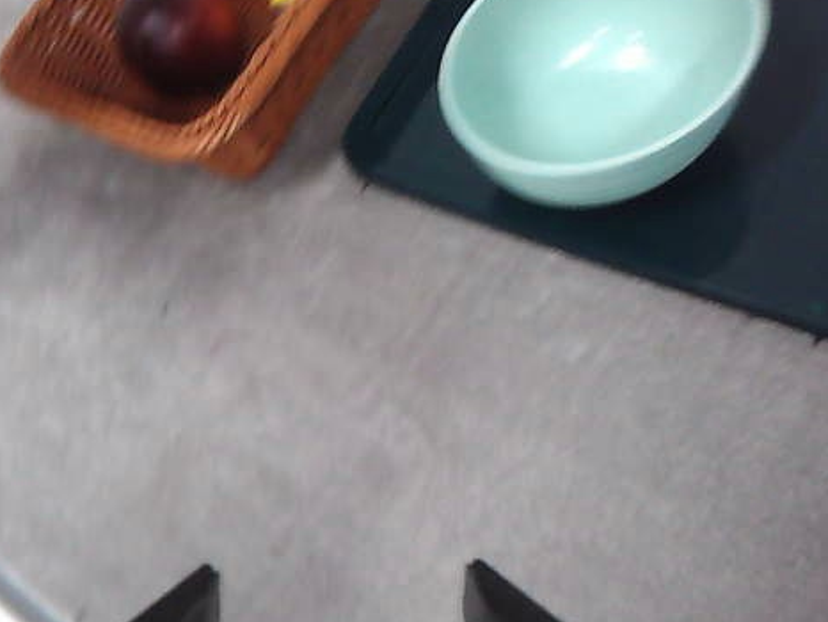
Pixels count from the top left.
Moving straight along its axis, the tool tip reaches the level of the plum at (183, 32) after 36 centimetres.
Centering the claw on the plum at (183, 32) means moving it 8 centimetres left and 10 centimetres up.
